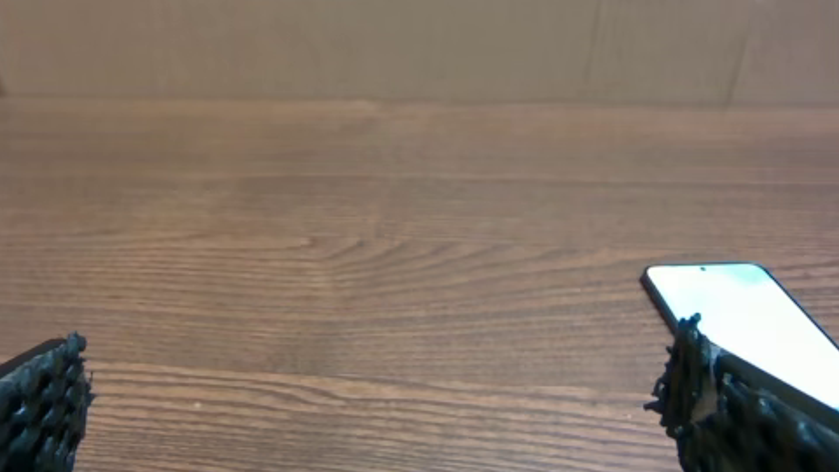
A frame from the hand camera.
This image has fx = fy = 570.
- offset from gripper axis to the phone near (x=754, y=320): right 0.220 m / down 0.140 m
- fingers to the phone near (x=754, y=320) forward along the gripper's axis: 0.174 m
